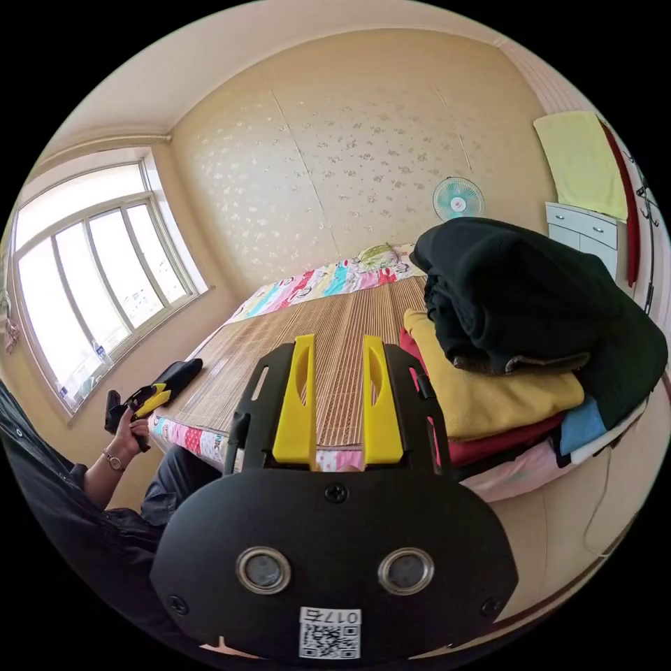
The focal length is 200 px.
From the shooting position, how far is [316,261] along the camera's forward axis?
1739 millimetres

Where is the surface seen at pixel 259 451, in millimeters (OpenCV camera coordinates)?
(-26, 38, 59)

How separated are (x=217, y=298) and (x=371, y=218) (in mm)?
1702

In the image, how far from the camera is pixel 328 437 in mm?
381

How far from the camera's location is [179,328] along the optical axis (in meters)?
1.42

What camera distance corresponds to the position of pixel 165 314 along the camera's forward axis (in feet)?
4.50

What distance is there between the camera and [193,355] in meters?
1.10

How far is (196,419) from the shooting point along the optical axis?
21.92 inches

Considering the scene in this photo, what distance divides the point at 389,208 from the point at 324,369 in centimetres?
148.7

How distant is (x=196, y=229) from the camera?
1635 millimetres

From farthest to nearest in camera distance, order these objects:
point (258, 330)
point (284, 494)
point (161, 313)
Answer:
point (161, 313), point (258, 330), point (284, 494)

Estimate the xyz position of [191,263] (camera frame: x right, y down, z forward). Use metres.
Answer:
(-1.497, -0.828, 1.624)

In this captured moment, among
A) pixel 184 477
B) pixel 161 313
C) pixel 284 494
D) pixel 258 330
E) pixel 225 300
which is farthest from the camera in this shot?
pixel 225 300

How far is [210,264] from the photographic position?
5.915ft

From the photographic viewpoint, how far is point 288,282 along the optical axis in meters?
1.76

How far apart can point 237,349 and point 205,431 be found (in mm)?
495

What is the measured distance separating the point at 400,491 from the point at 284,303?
131.2cm

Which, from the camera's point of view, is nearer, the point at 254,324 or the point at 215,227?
the point at 254,324

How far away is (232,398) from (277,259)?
5.163 ft

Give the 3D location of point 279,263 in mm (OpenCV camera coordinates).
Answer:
(-560, -782, 1812)

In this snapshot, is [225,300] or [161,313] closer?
[161,313]

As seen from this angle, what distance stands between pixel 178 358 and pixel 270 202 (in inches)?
62.79
